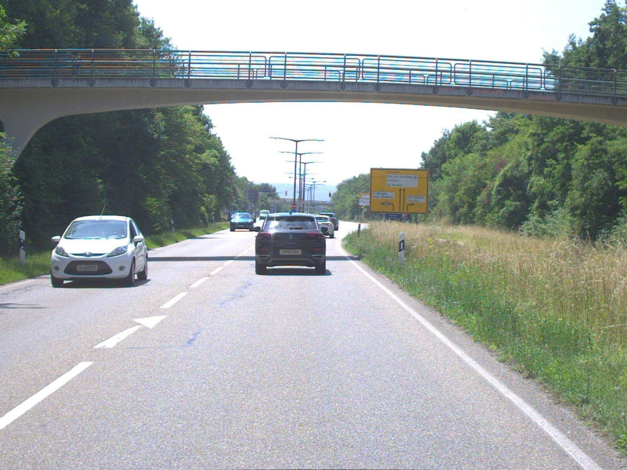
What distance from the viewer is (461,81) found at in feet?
153

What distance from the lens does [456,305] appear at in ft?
65.6

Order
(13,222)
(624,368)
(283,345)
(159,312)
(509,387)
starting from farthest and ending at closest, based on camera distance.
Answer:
(13,222)
(159,312)
(283,345)
(624,368)
(509,387)

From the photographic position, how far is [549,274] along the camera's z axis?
2108 cm

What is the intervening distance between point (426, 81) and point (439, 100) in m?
2.24

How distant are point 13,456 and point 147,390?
3.02 m

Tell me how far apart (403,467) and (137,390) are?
3.92 meters

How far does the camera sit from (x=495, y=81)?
46864 millimetres

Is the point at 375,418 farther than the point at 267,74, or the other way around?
the point at 267,74

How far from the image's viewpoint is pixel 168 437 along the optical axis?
9220 mm

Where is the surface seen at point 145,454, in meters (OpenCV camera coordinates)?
(-1.07, 1.39, 8.59)

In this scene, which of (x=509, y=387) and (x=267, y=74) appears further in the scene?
(x=267, y=74)

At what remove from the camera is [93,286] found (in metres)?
26.7

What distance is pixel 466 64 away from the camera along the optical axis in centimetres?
4664

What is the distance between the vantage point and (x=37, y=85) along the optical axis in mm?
44867

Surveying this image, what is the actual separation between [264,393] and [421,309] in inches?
379

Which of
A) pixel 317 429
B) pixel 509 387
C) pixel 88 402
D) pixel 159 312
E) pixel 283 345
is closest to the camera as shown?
pixel 317 429

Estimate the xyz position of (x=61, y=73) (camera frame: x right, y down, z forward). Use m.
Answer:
(-8.41, -5.37, 44.87)

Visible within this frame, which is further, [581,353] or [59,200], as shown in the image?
[59,200]

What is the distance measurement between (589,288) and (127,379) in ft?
24.6

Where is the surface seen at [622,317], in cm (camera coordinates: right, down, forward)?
(368, 97, 1598)

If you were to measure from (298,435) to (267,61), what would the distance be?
3723 cm

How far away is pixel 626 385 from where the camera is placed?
11277 mm
